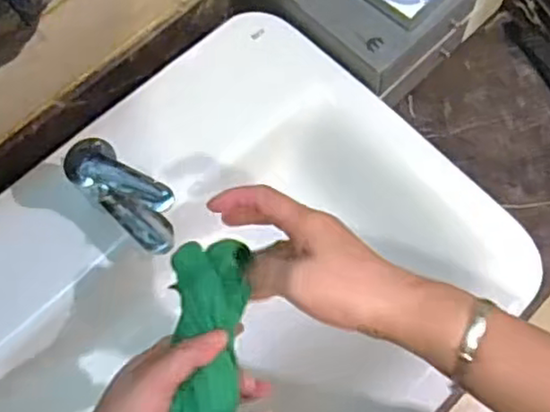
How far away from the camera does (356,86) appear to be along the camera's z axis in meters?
0.710

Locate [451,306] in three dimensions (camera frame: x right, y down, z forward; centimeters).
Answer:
(10.3, 5.8, 38.7)

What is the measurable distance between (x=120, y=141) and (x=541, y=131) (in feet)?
1.613

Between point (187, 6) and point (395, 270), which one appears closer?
point (395, 270)

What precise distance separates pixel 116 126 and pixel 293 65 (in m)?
0.203

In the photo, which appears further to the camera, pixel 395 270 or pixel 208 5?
pixel 208 5

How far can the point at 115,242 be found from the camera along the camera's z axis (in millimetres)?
678

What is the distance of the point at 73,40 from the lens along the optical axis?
2.170 feet

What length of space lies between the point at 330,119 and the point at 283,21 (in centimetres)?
13.1

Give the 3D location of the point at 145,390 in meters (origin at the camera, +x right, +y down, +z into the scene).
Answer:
(-0.080, 0.113, 0.424)

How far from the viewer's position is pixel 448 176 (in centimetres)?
65.9

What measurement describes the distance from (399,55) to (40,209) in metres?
0.408

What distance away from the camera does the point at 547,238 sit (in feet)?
2.453

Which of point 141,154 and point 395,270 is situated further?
point 141,154

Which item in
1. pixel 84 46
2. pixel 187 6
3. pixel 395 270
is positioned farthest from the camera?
pixel 187 6

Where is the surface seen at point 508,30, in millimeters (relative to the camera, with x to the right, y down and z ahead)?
(303, -228, 833)

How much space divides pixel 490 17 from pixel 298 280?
58.1 centimetres

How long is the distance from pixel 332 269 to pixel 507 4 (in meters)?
0.576

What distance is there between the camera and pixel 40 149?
736 mm

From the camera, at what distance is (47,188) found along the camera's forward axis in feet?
2.255

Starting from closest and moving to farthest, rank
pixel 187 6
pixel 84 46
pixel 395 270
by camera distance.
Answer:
pixel 395 270 < pixel 84 46 < pixel 187 6

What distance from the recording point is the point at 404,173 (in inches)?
26.57

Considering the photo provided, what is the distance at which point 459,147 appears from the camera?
78.1 cm
